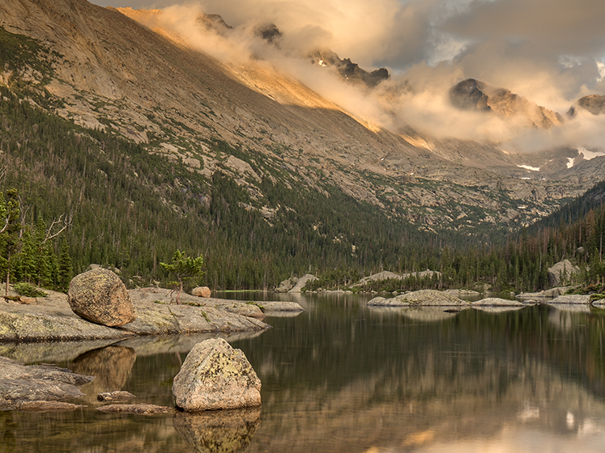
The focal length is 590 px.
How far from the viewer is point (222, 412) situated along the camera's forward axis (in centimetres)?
2085

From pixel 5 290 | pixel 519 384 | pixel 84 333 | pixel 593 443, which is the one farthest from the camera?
pixel 5 290

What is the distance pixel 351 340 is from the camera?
52.1 m

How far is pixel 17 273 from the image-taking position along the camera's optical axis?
75482 mm

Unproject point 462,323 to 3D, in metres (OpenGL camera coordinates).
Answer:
(20.57, -12.68, -74.68)

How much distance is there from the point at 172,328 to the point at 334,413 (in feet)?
117

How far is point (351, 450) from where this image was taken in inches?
637

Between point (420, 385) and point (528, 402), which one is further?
point (420, 385)

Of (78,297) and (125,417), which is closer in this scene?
(125,417)

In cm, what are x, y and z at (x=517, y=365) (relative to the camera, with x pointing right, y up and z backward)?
(1299, -847, -3472)

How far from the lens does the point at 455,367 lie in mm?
34101

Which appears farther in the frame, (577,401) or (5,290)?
(5,290)

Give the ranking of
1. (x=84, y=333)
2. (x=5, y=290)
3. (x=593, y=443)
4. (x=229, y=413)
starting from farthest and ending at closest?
(x=5, y=290), (x=84, y=333), (x=229, y=413), (x=593, y=443)

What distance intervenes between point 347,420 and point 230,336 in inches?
1326

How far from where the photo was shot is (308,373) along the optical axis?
31588 mm

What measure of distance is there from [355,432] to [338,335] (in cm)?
3846

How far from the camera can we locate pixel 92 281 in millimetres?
51996

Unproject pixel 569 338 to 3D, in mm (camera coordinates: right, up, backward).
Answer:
(23375, -9972, -50612)

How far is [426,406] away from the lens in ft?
75.0

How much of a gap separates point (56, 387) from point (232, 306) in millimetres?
50884

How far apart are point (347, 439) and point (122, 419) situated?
7.61 metres

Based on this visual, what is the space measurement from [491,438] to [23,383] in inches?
721

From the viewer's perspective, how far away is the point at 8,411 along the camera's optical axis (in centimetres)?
2029
